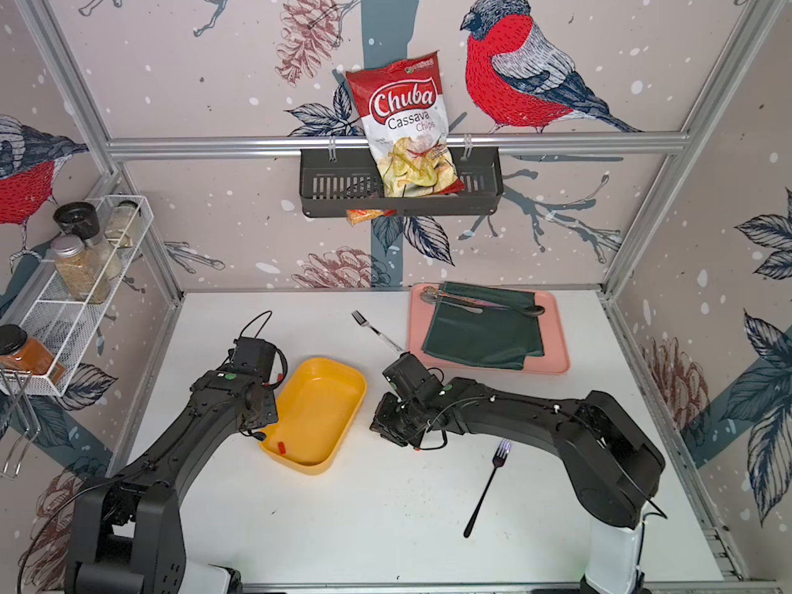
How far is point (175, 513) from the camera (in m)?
0.445
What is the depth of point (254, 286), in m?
1.276
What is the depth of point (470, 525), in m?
0.843
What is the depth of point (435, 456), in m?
0.924
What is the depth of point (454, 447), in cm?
94.6
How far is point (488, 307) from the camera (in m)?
1.194
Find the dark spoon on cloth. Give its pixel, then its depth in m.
(457, 300), 1.209 m
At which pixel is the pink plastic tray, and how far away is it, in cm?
(554, 330), 113.3 cm
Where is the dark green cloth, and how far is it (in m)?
(501, 339), 1.124 m
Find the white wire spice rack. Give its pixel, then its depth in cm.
(82, 268), 72.9 cm
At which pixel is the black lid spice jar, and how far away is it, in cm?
(78, 219), 74.6 cm
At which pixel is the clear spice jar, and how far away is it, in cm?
(120, 226), 85.7 cm
